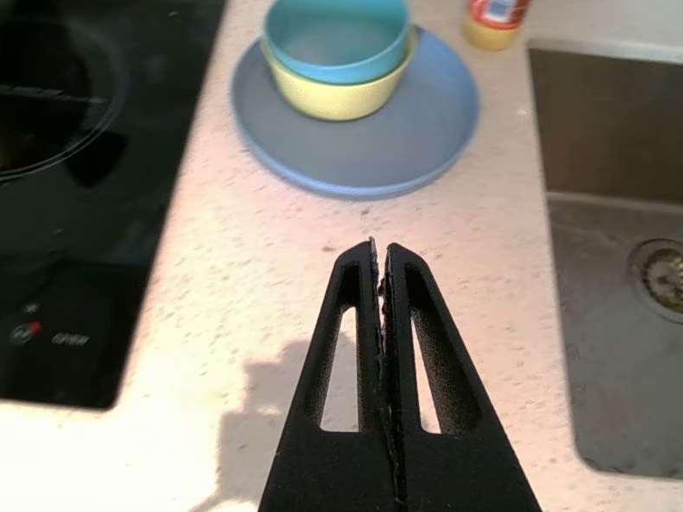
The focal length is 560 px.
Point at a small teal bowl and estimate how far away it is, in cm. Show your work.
Location: (339, 17)
Endpoints: (264, 29), (409, 29)
Size in pixels = 409 - 264 = 145 px
Real size ≈ 11.0 cm
Depth = focal length × real size / size in pixels = 560 × 11.0 / 145 = 42.5 cm
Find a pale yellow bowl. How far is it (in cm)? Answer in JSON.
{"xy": [331, 101], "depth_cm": 43.0}
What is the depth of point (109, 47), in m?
0.486
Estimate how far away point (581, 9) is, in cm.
56.7
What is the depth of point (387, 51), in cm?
40.0
